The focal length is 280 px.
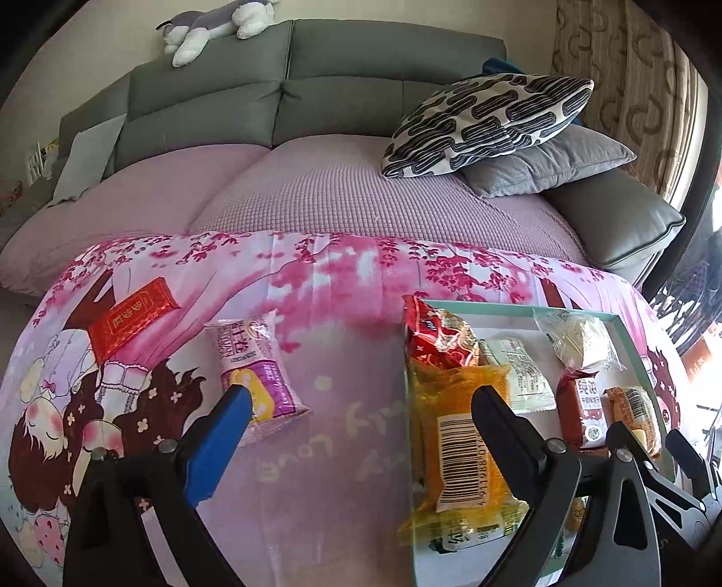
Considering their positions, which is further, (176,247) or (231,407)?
(176,247)

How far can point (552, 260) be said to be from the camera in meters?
0.343

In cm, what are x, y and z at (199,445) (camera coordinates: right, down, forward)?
(-4.9, 4.1, 6.7)

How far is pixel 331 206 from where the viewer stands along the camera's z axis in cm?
39.2

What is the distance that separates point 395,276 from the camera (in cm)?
29.0

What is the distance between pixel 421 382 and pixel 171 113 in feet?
3.849

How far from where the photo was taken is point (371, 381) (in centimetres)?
21.4

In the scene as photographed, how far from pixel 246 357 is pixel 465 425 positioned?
148 millimetres

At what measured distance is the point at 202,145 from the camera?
2.341 feet

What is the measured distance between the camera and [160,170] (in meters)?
0.575

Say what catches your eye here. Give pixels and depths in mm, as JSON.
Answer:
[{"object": "pink cartoon-print tabletop", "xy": [343, 361], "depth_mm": 224}]

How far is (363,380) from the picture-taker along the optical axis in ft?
0.699

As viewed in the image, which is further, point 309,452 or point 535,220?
point 535,220

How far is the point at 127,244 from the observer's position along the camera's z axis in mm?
324

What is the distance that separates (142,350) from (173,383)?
0.060 metres

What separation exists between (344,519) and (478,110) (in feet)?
1.791

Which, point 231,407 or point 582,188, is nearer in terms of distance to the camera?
point 231,407

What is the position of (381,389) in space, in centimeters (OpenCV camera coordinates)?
(1.7, 6.1, 20.9)
